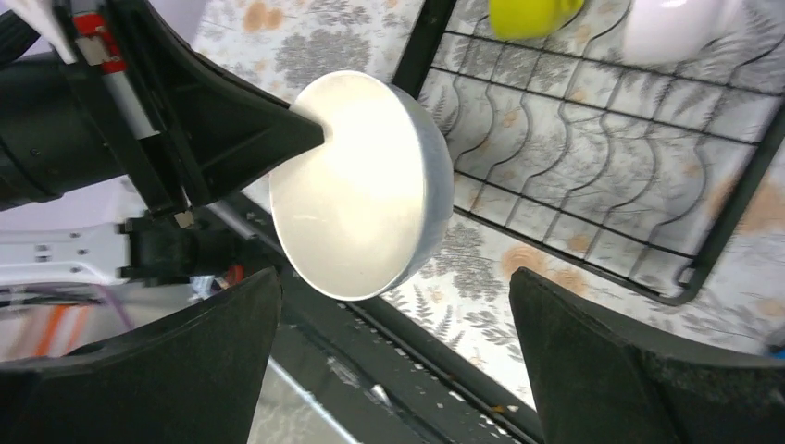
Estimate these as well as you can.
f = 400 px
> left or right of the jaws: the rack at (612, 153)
Right!
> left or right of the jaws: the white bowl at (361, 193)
Left!
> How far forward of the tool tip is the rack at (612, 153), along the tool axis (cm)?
Approximately 18.8 centimeters.
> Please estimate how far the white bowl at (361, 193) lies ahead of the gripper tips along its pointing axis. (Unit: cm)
9.9 centimeters along the approach axis.
